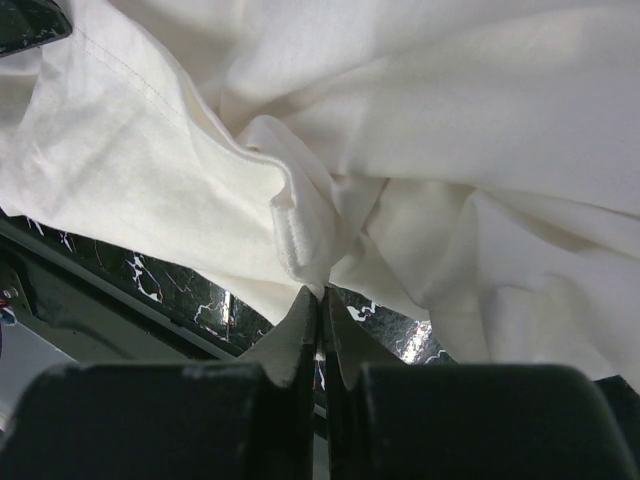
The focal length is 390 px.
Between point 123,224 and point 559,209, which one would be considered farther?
point 123,224

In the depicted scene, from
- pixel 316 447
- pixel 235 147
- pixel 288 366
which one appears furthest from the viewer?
pixel 235 147

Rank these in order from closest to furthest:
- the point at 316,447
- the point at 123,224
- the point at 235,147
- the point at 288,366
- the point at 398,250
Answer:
the point at 288,366, the point at 316,447, the point at 235,147, the point at 398,250, the point at 123,224

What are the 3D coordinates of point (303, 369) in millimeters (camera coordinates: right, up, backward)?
(-4, -25, -77)

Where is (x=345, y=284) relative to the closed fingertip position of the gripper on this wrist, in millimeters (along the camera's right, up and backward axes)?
(11, 3, -13)

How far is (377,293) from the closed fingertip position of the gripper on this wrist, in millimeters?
26

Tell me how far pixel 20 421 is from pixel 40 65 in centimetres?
20.9

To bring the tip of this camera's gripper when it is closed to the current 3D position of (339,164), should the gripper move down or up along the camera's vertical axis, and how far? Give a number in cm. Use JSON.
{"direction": "up", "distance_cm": 4.7}

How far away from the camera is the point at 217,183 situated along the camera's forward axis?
0.146 meters

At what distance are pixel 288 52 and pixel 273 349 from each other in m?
0.097

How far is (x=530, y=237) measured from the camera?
11.5 cm

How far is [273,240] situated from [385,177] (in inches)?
1.81

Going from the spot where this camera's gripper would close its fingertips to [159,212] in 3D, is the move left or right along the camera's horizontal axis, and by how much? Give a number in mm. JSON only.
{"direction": "left", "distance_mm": 66}

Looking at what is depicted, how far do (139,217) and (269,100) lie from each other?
0.244ft

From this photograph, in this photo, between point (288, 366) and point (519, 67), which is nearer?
point (288, 366)

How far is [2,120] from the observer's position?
0.638ft

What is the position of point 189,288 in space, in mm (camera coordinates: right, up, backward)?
(-91, -30, -264)

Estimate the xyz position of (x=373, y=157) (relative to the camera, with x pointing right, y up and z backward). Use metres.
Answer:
(0.017, 0.029, -0.132)

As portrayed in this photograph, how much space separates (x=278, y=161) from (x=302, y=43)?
0.041 m

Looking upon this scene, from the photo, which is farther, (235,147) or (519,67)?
(235,147)

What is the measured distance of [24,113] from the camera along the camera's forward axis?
0.192 m

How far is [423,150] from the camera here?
12.3 centimetres

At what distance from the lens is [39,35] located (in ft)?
0.502

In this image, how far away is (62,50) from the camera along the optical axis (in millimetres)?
167

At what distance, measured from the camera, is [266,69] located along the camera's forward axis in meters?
0.135

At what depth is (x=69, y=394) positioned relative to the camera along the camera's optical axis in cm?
3.3

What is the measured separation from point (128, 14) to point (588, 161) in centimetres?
16.5
